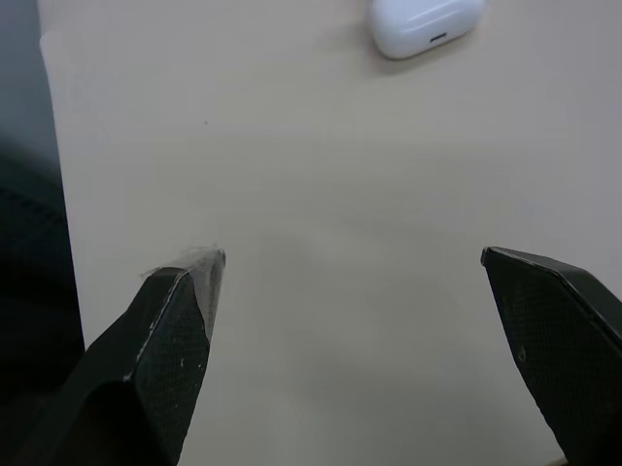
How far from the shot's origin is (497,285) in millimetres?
93

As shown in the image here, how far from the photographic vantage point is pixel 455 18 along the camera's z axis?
0.543ft

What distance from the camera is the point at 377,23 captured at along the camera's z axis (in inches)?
6.82

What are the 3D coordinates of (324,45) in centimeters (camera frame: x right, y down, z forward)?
(0.7, -10.1, 20.0)

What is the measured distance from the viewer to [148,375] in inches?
2.31

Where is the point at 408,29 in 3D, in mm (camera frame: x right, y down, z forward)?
(44, -92, 169)

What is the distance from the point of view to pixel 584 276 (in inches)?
2.83

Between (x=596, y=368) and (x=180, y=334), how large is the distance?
0.234 feet

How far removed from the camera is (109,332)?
6.2 cm

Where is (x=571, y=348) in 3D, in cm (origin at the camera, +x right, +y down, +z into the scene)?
(4.7, 2.0, 6.7)

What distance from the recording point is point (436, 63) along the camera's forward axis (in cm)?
17.1

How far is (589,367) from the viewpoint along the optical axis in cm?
6.3

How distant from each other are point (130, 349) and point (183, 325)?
0.014m

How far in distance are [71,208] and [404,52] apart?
0.668ft

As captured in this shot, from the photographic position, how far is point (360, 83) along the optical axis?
18.2 centimetres

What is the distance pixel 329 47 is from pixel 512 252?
152mm

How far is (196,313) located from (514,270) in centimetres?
7.0
